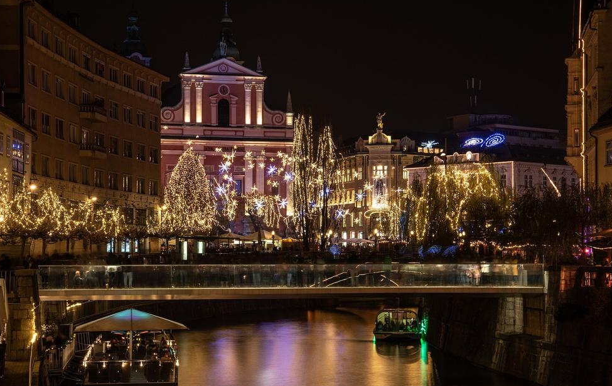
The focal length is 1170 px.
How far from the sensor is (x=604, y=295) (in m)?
46.4

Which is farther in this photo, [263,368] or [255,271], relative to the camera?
[263,368]

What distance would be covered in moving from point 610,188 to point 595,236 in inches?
424

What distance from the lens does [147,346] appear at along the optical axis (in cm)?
5274

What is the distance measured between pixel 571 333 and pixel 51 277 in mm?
22454

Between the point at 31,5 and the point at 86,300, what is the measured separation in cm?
3331

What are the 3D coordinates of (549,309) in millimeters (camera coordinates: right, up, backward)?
(10862, -5221, -52423)

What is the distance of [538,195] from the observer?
7594cm

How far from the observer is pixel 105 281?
51351mm

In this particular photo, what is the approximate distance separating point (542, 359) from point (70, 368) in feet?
72.5

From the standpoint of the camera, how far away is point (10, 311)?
50332 millimetres

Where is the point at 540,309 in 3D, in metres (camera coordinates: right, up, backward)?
(10.65, -5.29, -53.45)

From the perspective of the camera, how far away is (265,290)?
52.0 metres

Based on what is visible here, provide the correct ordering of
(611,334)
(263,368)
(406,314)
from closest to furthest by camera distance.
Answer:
1. (611,334)
2. (263,368)
3. (406,314)

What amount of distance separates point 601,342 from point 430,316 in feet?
101

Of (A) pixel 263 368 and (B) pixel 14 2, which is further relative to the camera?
(B) pixel 14 2

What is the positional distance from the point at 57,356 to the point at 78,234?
75.6 feet

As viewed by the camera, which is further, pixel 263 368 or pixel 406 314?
pixel 406 314

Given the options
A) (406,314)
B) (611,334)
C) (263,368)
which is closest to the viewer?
(611,334)

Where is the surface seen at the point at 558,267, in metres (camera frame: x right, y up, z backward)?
(11.31, -3.32, -52.53)

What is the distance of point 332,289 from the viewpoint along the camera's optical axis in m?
52.5

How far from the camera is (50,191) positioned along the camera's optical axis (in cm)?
7531

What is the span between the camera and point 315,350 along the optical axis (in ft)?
236
